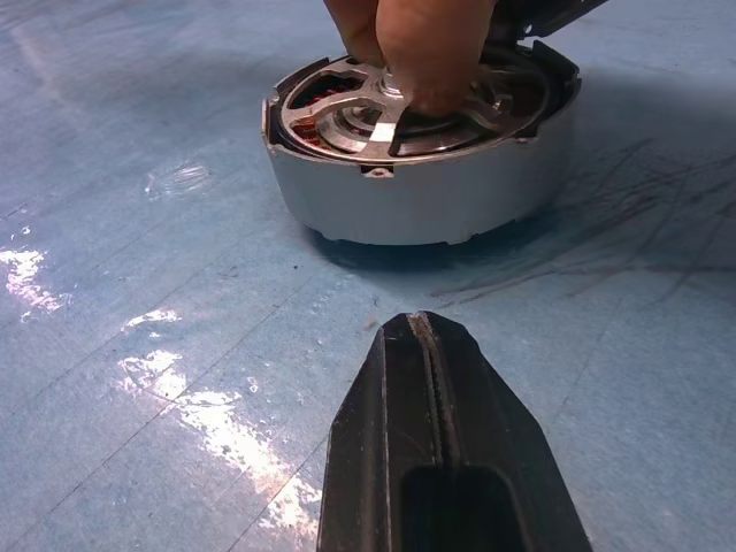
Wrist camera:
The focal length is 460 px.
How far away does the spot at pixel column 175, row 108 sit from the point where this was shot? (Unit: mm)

277 millimetres

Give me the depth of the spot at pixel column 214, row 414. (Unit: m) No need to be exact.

0.12 metres

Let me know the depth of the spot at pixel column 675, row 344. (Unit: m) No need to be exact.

0.12 metres

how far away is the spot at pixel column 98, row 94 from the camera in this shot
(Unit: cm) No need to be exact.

32 centimetres

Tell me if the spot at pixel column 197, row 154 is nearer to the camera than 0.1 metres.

no

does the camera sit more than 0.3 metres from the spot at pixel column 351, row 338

no

